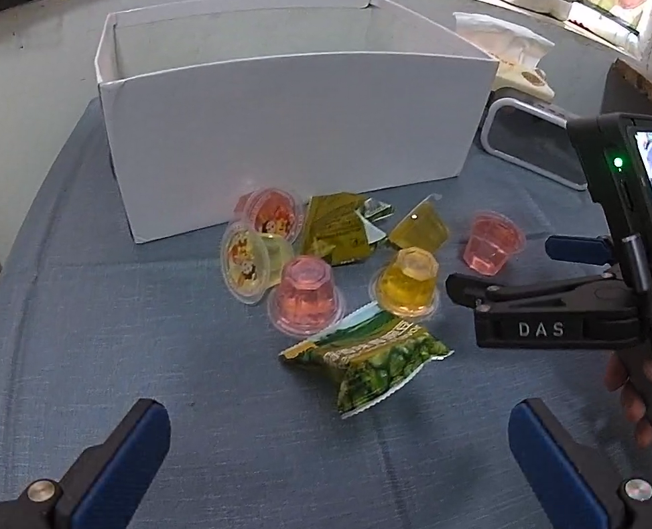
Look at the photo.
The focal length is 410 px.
**The white box at (282, 134) or the table at (228, 489), which one's closer?**
The table

**Between the white box at (282, 134) and the surface at (414, 451), what's the distance?**
0.203 metres

**Please report the distance between the lens and the surface at (84, 213).**
0.282 metres

